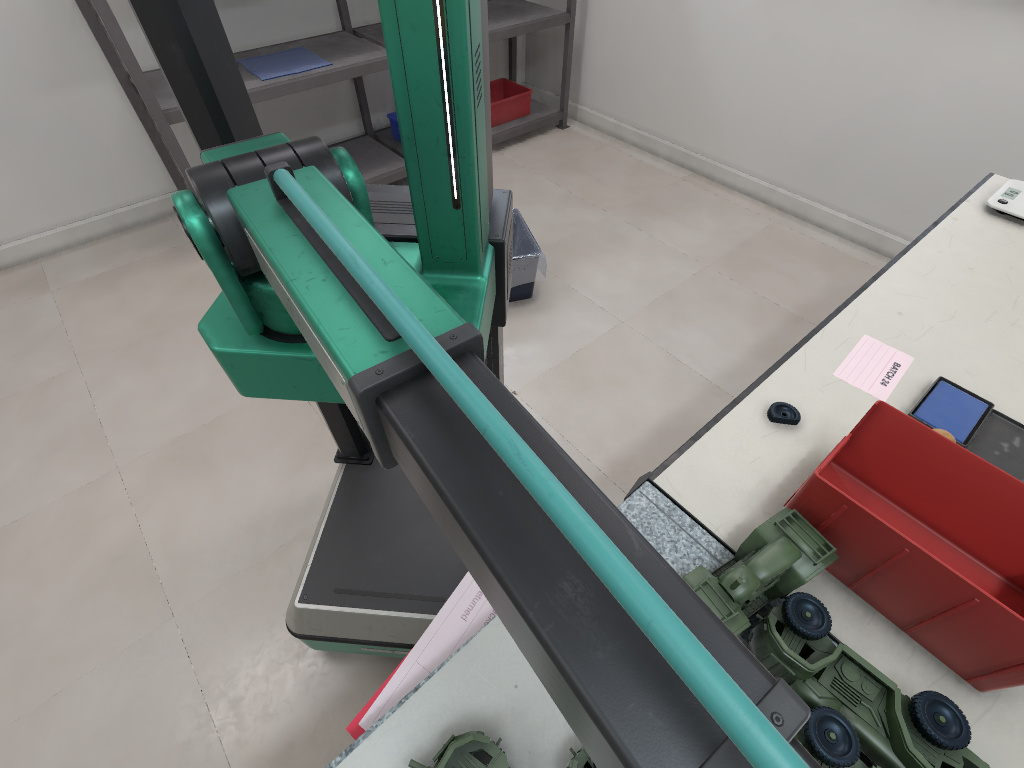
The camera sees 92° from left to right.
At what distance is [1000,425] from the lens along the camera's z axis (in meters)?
0.684

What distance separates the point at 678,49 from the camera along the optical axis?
2573 mm

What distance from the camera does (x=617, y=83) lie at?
9.668 feet

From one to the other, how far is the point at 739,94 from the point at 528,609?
9.636 feet

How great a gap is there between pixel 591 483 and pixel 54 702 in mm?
1581

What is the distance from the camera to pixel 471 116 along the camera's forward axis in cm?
51.0

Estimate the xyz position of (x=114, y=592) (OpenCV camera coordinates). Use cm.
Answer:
(-106.4, 55.8, 131.4)

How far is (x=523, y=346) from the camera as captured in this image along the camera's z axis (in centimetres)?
191.7

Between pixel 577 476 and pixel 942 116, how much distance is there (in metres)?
2.579

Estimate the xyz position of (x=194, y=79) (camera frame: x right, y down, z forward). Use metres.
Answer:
(-0.398, -0.382, 0.615)

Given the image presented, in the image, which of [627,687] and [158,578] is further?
[158,578]

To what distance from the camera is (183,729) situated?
1118 mm

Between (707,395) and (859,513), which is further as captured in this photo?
(707,395)

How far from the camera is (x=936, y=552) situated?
1.857ft

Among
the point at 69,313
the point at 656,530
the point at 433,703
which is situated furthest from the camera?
the point at 69,313

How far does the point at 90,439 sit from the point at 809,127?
125.35 inches

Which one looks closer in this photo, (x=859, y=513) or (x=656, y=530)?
(x=859, y=513)

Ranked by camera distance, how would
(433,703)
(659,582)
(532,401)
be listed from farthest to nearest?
(532,401), (433,703), (659,582)

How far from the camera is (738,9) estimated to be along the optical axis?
7.462 feet

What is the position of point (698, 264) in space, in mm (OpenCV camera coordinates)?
(860, -551, 2263)

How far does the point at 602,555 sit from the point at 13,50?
9.585 ft

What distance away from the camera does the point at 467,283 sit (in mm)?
655

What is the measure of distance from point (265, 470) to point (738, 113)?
2716 millimetres
